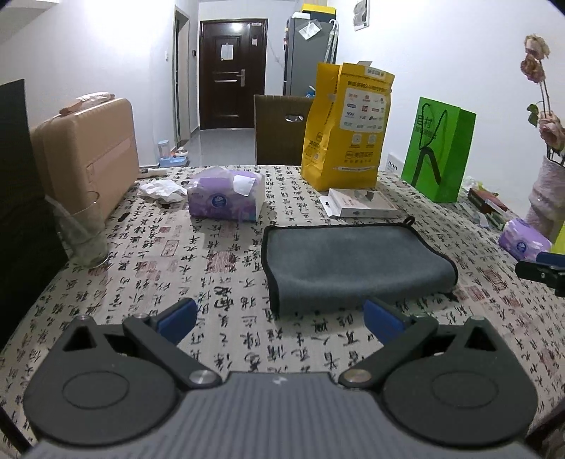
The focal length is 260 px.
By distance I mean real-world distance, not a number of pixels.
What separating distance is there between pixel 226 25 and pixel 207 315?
4.866m

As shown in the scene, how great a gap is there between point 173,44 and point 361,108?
3.381 m

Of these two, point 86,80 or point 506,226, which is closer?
point 506,226

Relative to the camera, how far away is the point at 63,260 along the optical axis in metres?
0.339

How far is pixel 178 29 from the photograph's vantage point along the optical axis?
106.26 inches

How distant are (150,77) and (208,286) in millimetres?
2706

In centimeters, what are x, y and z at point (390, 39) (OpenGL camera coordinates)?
(75.5, 135.2, -132.7)

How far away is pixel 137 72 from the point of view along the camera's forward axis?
199.1cm

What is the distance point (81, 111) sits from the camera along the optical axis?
0.325 metres

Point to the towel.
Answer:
[353, 261]

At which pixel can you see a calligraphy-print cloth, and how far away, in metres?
(198, 282), 0.351 metres

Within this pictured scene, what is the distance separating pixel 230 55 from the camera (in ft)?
12.118

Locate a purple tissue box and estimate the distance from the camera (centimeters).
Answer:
[226, 200], 46.2 centimeters

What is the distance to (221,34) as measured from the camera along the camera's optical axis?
3.465m

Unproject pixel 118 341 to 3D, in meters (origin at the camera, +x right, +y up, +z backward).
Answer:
(-0.059, -0.039, -0.078)

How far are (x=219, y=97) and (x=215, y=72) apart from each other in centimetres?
47.0

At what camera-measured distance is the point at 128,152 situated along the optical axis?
0.540m

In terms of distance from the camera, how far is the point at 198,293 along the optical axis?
1.094 ft

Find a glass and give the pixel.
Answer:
[83, 230]

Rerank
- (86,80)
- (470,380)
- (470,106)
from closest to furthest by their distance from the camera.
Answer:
(470,380)
(470,106)
(86,80)

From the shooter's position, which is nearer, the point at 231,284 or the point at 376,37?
the point at 231,284
